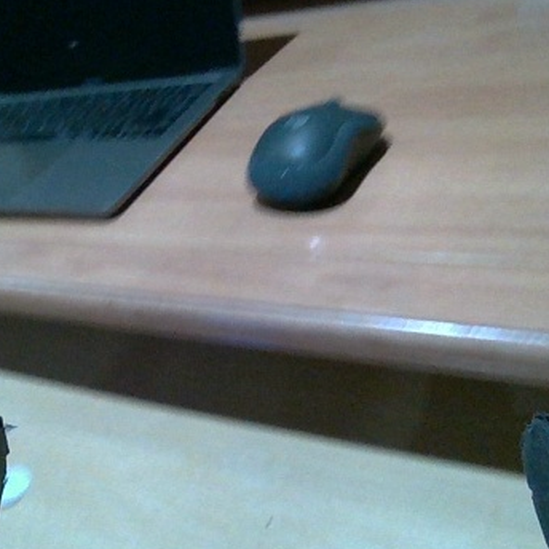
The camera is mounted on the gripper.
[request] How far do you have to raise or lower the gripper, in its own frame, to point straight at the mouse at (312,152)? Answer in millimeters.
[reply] 23 mm down
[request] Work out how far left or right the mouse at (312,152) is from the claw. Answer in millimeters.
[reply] 41 mm to the right
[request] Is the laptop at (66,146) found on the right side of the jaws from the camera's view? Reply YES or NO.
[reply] NO
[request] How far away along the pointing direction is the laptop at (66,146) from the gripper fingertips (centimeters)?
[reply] ~36 cm
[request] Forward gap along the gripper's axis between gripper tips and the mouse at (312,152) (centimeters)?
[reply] ~22 cm
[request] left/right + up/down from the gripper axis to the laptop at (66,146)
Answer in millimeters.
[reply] 109 mm to the left; 62 mm down
